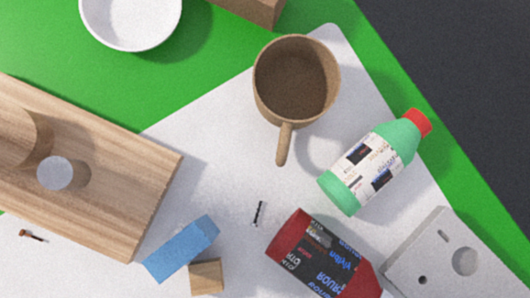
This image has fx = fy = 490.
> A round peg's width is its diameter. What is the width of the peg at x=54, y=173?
28 mm
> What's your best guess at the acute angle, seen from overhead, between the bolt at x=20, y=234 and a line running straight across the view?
23°
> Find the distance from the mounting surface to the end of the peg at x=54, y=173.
47 mm
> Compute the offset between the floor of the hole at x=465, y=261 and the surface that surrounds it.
10 mm
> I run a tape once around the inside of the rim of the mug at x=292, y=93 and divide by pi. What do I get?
75 mm
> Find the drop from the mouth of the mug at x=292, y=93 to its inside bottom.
65 mm
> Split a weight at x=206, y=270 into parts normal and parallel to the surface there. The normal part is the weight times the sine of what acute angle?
90°
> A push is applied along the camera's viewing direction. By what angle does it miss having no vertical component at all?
85°
